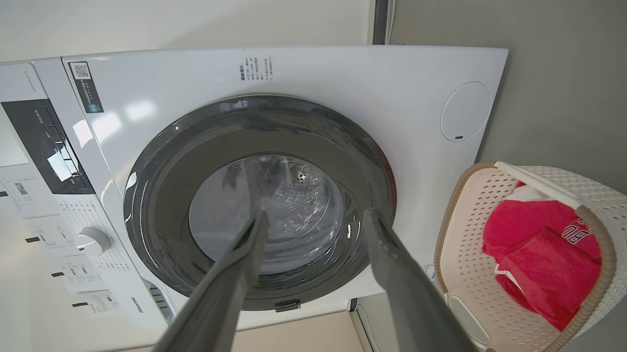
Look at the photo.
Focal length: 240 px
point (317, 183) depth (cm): 45.0
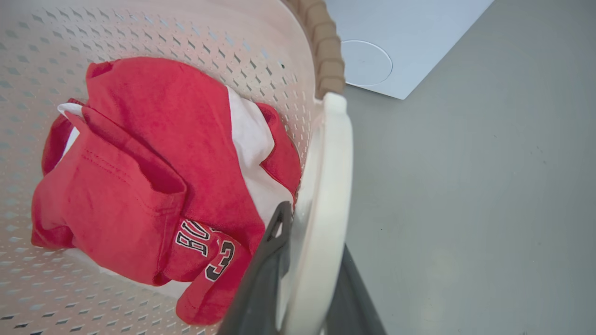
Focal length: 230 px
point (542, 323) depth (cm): 38.0
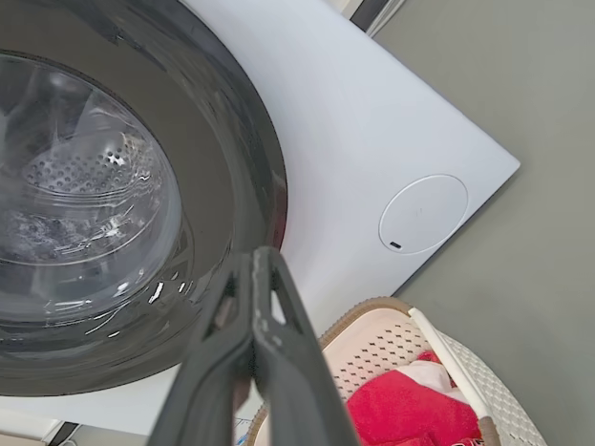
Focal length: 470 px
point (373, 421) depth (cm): 49.8
